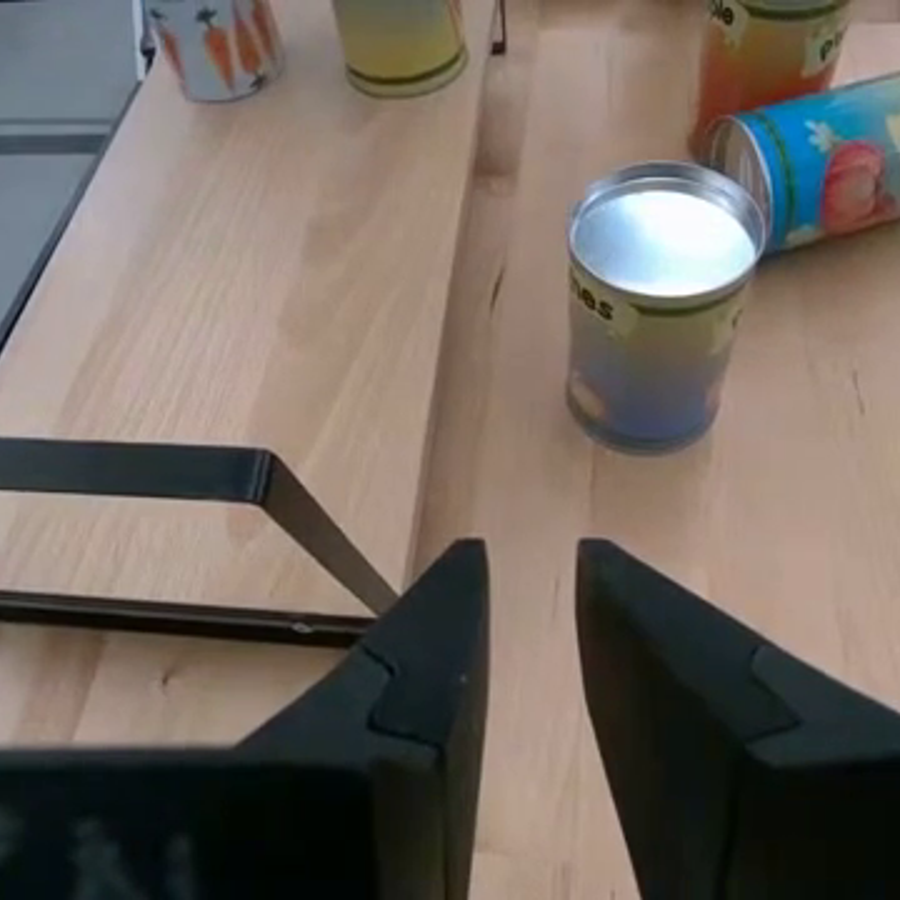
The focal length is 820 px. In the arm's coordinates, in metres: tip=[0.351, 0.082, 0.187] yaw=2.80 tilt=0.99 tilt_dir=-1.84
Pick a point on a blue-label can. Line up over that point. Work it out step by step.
Blue-label can: pixel (841, 156)
Spot straight below the gripper: (563, 850)
Error right in the image ≈ 0.139 m
Error up in the image ≈ 0.259 m
Image right, in the arm's axes = (cos(yaw), sin(yaw)) = (cos(2.80), sin(2.80)) = (-0.942, 0.335)
Image up, in the arm's axes = (-sin(yaw), cos(yaw)) = (-0.335, -0.942)
Move = error right · image right + error up · image up = 0.139 · (-0.942, 0.335) + 0.259 · (-0.335, -0.942) = (-0.218, -0.197) m
Goal = tip + move = (0.351, 0.082) + (-0.218, -0.197) = (0.133, -0.115) m
Distance to move = √((-0.218)² + (-0.197)²) = 0.294 m
Lined up before moving (within 0.02 m)? 0.294 ≥ 0.02, so no
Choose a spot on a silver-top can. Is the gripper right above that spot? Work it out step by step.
Silver-top can: pixel (658, 301)
Spot straight below the gripper: (563, 850)
Error right in the image ≈ 0.044 m
Error up in the image ≈ 0.149 m
Image right, in the arm's axes = (cos(yaw), sin(yaw)) = (cos(2.80), sin(2.80)) = (-0.942, 0.335)
Image up, in the arm's axes = (-sin(yaw), cos(yaw)) = (-0.335, -0.942)
Move = error right · image right + error up · image up = 0.044 · (-0.942, 0.335) + 0.149 · (-0.335, -0.942) = (-0.091, -0.126) m
Goal = tip + move = (0.351, 0.082) + (-0.091, -0.126) = (0.260, -0.044) m
Distance to move = √((-0.091)² + (-0.126)²) = 0.155 m
Lined up (within 0.02 m)? 0.155 ≥ 0.02, so no
